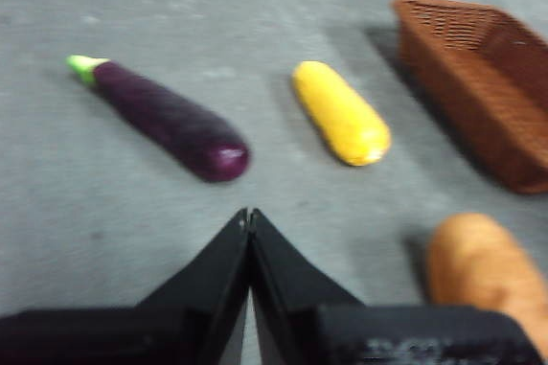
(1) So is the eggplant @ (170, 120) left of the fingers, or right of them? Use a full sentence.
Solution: Relative to the gripper, the eggplant @ (170, 120) is on the left.
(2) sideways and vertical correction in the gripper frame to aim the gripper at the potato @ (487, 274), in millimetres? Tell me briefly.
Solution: Move 134 mm to the right and 88 mm down.
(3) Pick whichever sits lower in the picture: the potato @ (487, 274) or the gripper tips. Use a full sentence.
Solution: The potato @ (487, 274) is lower in the picture.
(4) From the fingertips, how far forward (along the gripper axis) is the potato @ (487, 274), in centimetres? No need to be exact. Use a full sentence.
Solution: The along-axis distance from the fingertips to the potato @ (487, 274) works out to 9 cm.
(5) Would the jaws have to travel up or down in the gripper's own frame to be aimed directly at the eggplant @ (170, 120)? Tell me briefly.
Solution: Shift down.
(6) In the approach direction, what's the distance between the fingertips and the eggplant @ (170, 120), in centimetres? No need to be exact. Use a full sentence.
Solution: In the pointing direction, the distance still to close between the jaws and the eggplant @ (170, 120) is 19 cm.
